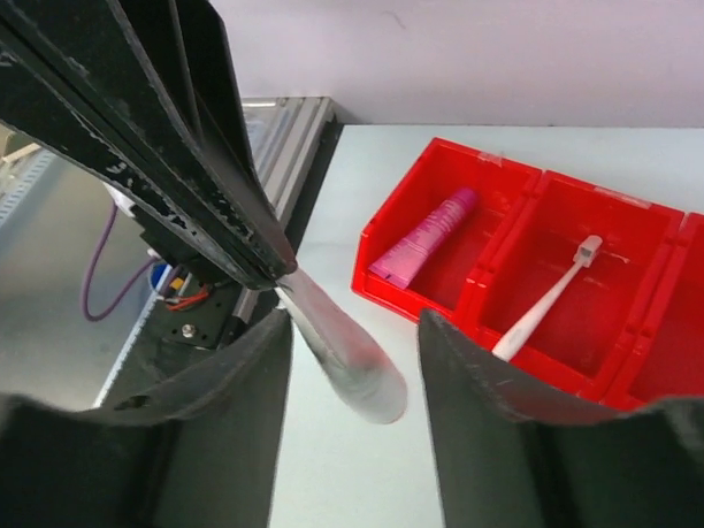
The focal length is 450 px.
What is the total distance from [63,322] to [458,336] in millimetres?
591

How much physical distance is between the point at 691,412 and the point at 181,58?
11.1 cm

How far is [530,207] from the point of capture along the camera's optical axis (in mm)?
402

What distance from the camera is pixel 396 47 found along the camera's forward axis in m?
0.584

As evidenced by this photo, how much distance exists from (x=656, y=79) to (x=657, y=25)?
0.068 m

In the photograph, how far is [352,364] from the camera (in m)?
0.125

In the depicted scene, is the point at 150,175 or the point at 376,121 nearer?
the point at 150,175

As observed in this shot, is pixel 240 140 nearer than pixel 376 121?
Yes

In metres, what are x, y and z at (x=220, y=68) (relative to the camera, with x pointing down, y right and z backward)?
(-0.054, -0.036, -0.125)

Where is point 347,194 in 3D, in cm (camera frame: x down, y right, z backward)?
(-8.7, -0.5, -57.3)

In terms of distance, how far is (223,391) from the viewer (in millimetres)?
81

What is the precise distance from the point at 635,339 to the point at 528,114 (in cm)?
38.7

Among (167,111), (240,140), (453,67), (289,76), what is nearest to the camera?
(167,111)

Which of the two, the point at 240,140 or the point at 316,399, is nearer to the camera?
the point at 240,140

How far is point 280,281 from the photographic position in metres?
0.117

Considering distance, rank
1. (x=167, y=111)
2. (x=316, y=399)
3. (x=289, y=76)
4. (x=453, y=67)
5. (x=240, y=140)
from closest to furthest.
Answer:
(x=167, y=111) < (x=240, y=140) < (x=316, y=399) < (x=453, y=67) < (x=289, y=76)

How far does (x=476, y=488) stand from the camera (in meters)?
0.077

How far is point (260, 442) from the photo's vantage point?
0.102 m

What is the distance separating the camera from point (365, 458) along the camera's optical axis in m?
0.397

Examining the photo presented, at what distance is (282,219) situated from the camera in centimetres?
57.2

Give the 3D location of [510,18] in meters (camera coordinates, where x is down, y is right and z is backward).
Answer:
(-0.282, 0.182, -0.513)

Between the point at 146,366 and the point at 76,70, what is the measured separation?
0.471 m

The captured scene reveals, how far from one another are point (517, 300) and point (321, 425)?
22.3cm
